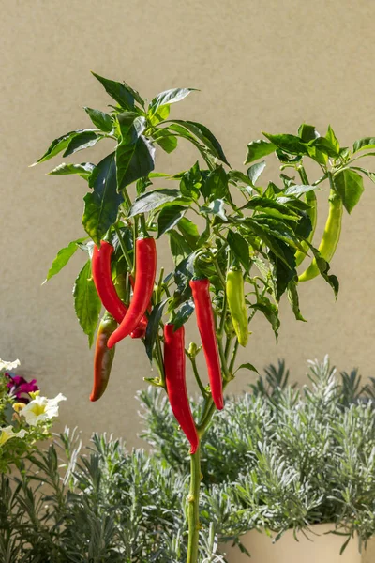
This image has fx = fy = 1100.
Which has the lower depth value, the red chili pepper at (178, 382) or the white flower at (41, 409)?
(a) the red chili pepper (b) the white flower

a

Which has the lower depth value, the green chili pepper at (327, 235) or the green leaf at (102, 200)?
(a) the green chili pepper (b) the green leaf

b

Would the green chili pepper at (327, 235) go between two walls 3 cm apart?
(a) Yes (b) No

a

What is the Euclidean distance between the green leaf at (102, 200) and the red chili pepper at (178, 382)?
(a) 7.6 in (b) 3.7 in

a

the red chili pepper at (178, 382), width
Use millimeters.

17 mm

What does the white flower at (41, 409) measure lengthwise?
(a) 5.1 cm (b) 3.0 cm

a

